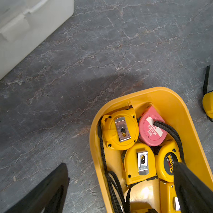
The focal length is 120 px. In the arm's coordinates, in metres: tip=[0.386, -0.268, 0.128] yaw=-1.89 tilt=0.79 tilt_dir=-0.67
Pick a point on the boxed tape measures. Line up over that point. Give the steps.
Boxed tape measures: pixel (139, 162)
Going straight down, the gripper lands at: (99, 155)
Gap right in the picture ≈ 0.062 m
Gap up in the picture ≈ -0.011 m
Picture right, in the arm's axes = (cos(yaw), sin(yaw)) = (cos(-1.89), sin(-1.89)) = (-0.314, -0.949)
Picture up, in the arm's axes = (-sin(yaw), cos(yaw)) = (0.949, -0.314)
Move = gap right × picture right + gap up × picture up = 0.062 × (-0.314, -0.949) + (-0.011) × (0.949, -0.314) = (-0.030, -0.055) m
New position = tip + move = (0.386, -0.268) + (-0.030, -0.055) = (0.356, -0.323) m
Distance to move = √((-0.030)² + (-0.055)²) = 0.063 m
Already lined up (within 0.02 m)? 0.063 ≥ 0.02, so no
